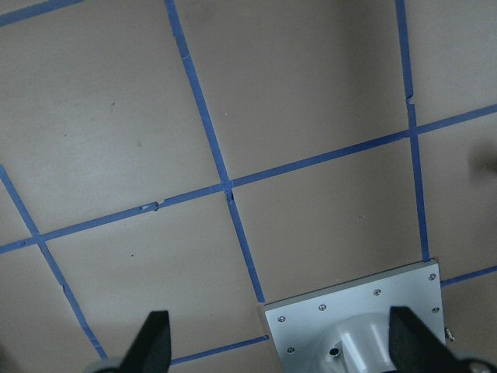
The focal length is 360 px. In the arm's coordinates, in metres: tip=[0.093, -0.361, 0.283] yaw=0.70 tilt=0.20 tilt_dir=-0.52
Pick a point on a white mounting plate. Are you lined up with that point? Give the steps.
White mounting plate: at (406, 285)
Going straight down, the gripper lands at: (243, 164)
Offset right in the picture ~ 0.225 m
Offset up in the picture ~ -0.186 m
Picture right, in the arm's axes = (cos(yaw), sin(yaw)) = (cos(0.70), sin(0.70)) = (0.765, 0.644)
Picture up, in the arm's axes = (-sin(yaw), cos(yaw)) = (-0.644, 0.765)
Move = offset right * picture right + offset up * picture up = 0.225 * (0.765, 0.644) + (-0.186) * (-0.644, 0.765) = (0.292, 0.003) m
Goal = tip + move = (0.093, -0.361) + (0.292, 0.003) = (0.385, -0.358) m
Distance to move = sqrt(0.292**2 + 0.003**2) = 0.292 m
Lined up (within 0.02 m)? 0.292 >= 0.02, so no
